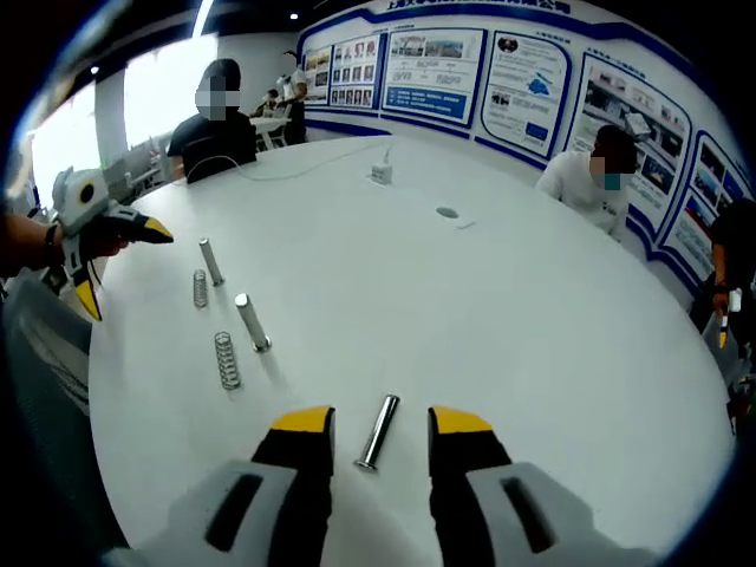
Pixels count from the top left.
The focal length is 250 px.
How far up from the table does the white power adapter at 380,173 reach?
4.1 cm
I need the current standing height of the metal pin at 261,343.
5.9 cm
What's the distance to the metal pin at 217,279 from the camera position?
23.8 cm
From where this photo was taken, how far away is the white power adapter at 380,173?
46.7 cm
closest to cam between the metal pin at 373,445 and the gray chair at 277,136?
the metal pin
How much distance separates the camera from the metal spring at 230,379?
16.8 cm
